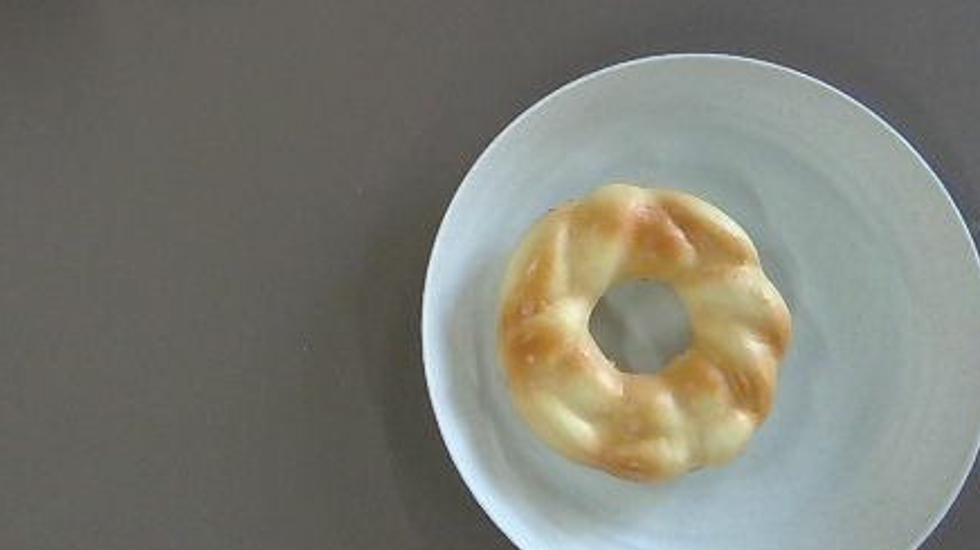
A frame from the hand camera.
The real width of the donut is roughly 9.7 cm.
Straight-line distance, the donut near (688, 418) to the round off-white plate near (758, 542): 5.3 cm.
